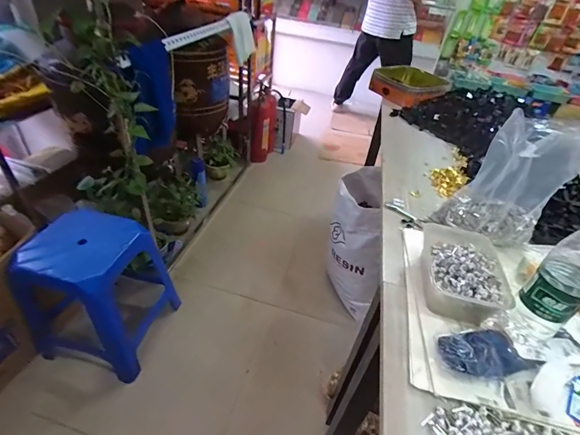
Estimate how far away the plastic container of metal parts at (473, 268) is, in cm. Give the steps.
Edge pixels: (467, 230), (467, 322)
Real size ~ 15.3 cm
Apparent size = 322 - 230 = 92 px
Focal length ~ 320 px
Depth = focal length * real size / apparent size = 320 * 15.3 / 92 = 53.2 cm
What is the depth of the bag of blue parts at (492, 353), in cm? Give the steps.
Edge pixels: (444, 361), (535, 362)
Real size ~ 12.6 cm
Apparent size = sqrt((535 - 444)**2 + (362 - 361)**2) = 91 px
Depth = focal length * real size / apparent size = 320 * 12.6 / 91 = 44.3 cm
